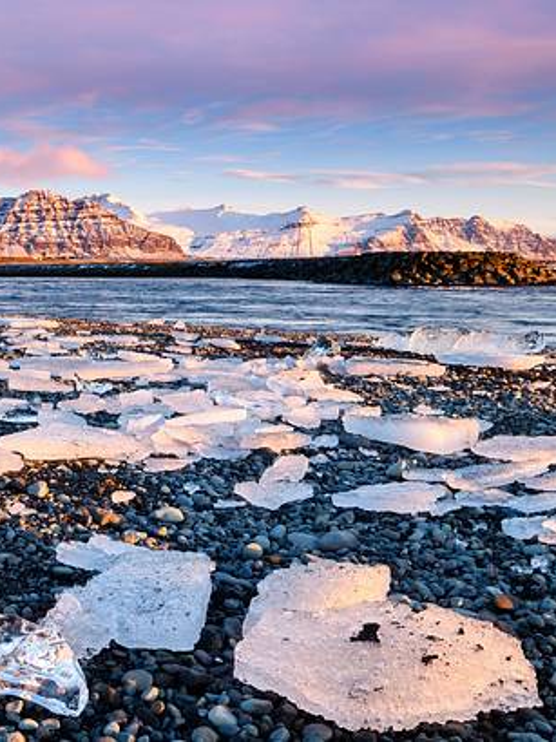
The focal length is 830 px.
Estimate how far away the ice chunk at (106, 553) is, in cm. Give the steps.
Edges: (60, 563), (136, 546)
Physical size ≈ 33.3 cm
Size in the image = √((136 - 60)² + (563 - 546)²) = 78 px
Distance = focal length · physical size / size in the image = 830 · 33.3 / 78 = 354.3 cm
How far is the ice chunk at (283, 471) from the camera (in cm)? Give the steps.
Edges: (262, 473), (308, 470)
Physical size ≈ 26.8 cm
Size in the image = √((308 - 262)² + (473 - 470)²) = 46 px
Distance = focal length · physical size / size in the image = 830 · 26.8 / 46 = 483.6 cm
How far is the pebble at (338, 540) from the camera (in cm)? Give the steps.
Edges: (317, 543), (357, 537)
Physical size ≈ 17.8 cm
Size in the image = √((357 - 317)² + (543 - 537)²) = 40 px
Distance = focal length · physical size / size in the image = 830 · 17.8 / 40 = 369.4 cm
